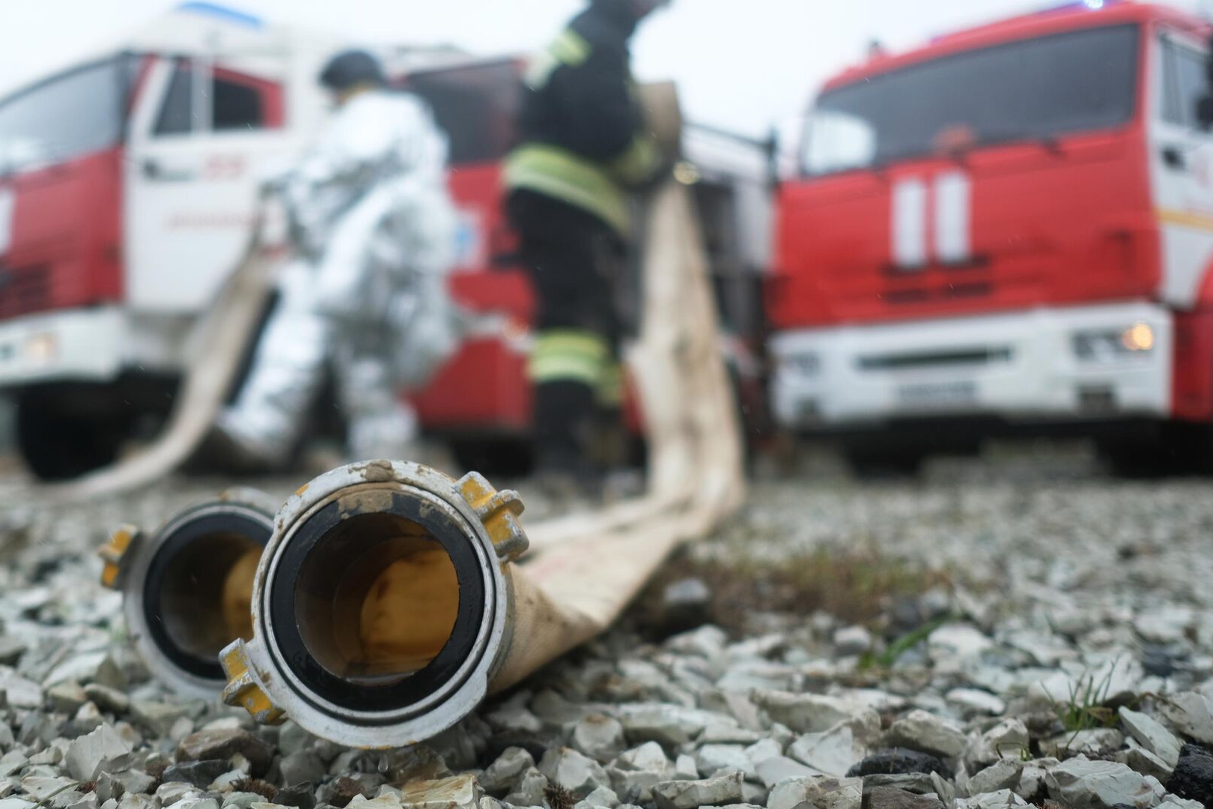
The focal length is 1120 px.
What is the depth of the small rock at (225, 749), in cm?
143.1
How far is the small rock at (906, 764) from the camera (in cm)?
140.2
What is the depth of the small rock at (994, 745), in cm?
143.3
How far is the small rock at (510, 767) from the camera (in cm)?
137.1
